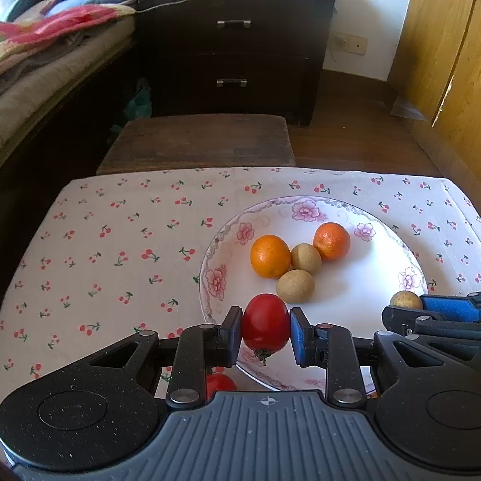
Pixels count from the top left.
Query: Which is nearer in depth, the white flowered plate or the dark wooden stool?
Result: white flowered plate
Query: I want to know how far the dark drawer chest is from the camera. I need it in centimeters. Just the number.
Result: 66.4
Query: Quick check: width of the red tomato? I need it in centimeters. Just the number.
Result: 2.9
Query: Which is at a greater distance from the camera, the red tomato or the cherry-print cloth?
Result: cherry-print cloth
